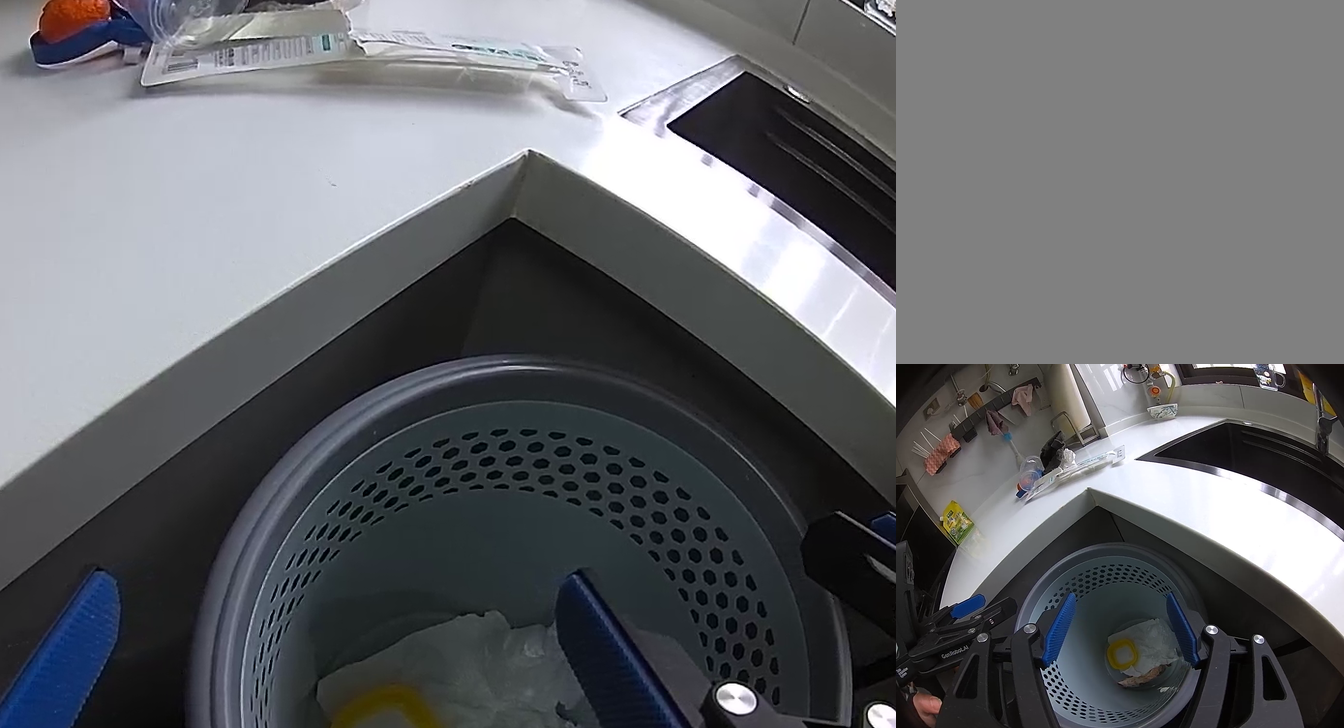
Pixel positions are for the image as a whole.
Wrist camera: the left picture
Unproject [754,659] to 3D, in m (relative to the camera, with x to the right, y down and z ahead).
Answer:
(0.159, 0.138, 0.239)

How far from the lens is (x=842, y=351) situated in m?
0.21

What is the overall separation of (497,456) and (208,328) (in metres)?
0.17

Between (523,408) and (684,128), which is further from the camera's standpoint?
(684,128)

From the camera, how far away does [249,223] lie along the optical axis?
6.95 inches

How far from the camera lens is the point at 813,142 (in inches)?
16.53

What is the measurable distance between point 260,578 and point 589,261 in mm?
191

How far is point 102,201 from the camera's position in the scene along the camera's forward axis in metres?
0.17

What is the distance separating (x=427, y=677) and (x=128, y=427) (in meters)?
0.33

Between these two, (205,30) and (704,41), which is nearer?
(205,30)

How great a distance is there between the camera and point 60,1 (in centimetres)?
24.6

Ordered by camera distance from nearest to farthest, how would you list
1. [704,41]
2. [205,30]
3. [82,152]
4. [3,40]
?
[82,152] → [205,30] → [3,40] → [704,41]

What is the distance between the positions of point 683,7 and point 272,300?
0.74m

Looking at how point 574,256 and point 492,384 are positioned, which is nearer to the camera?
point 492,384

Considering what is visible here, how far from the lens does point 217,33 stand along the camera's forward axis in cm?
24.5

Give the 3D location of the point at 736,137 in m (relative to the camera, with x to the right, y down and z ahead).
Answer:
(0.199, -0.153, 0.346)

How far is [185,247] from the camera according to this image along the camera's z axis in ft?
0.54

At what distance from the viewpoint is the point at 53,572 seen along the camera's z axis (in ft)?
0.46

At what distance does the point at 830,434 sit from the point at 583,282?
0.463 ft

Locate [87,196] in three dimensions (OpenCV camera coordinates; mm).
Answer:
(-123, -62, 174)

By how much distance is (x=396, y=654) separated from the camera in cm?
39.1

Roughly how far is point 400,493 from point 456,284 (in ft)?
0.34

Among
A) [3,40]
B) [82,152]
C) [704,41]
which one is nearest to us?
[82,152]
